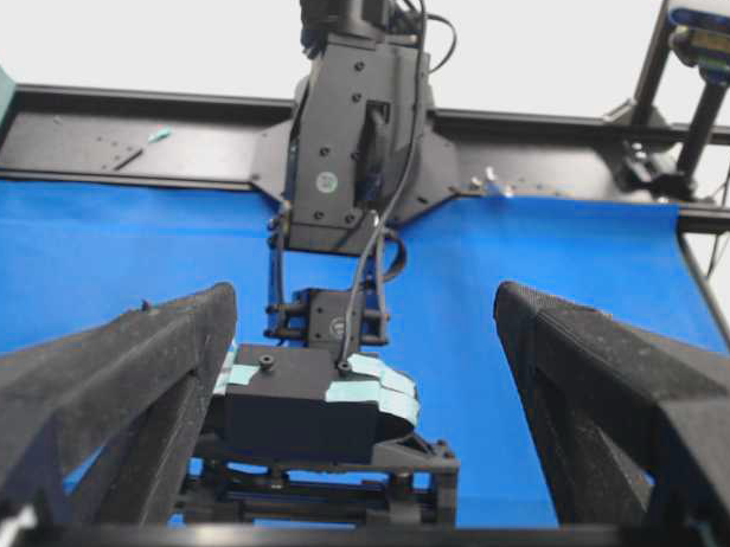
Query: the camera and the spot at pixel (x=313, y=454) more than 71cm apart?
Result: Nope.
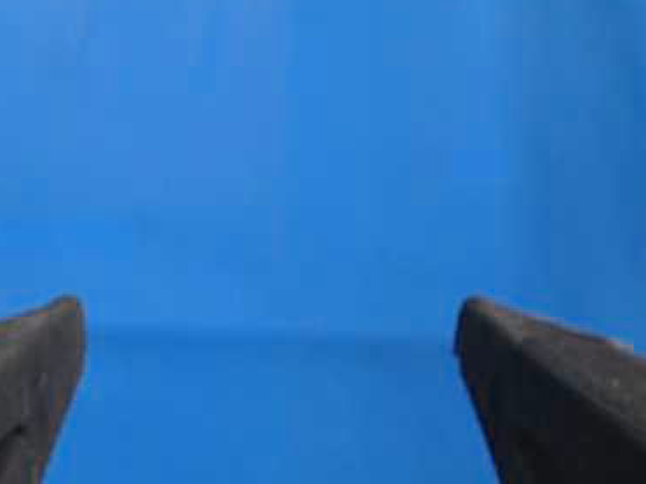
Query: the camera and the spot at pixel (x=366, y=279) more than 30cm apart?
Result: Yep.
